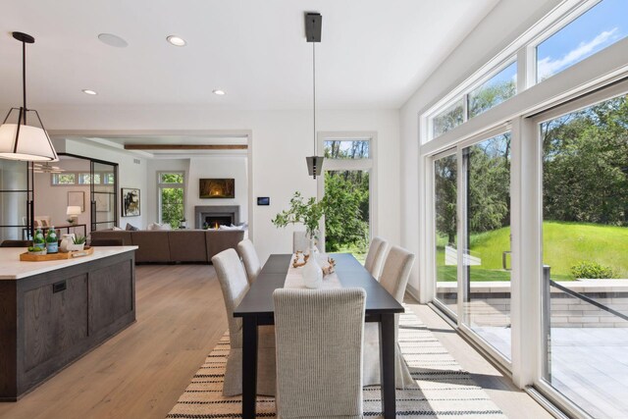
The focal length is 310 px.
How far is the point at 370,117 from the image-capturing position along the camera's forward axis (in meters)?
4.95

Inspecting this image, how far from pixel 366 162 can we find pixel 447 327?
8.82ft

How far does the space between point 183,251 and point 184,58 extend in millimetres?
4390

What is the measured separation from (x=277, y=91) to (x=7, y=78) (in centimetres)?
320

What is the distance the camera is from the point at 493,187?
2.67m

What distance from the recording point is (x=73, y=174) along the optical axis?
8.37 metres

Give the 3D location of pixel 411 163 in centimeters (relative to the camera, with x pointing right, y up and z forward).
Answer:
(138, 65, 442)

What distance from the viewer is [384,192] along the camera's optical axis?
4.91 m

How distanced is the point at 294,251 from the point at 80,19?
3.05 meters

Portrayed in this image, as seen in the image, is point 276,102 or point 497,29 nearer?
point 497,29

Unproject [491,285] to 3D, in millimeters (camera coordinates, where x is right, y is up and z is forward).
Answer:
(1541, -657, 2725)

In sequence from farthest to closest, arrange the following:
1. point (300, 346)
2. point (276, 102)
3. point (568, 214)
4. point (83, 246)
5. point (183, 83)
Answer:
1. point (276, 102)
2. point (183, 83)
3. point (83, 246)
4. point (568, 214)
5. point (300, 346)

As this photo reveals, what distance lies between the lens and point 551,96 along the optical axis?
71.4 inches

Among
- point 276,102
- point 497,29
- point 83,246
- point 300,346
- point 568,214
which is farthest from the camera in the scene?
point 276,102

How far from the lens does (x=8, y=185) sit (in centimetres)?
639

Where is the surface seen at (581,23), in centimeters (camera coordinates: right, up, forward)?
(151, 105, 177)

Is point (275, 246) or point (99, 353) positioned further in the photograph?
point (275, 246)

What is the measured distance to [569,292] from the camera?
190cm

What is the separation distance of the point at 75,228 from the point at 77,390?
7583 millimetres

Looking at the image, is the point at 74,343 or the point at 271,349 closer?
the point at 271,349

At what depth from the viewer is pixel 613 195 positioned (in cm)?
160

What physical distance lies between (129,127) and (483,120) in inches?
191

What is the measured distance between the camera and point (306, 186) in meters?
4.98
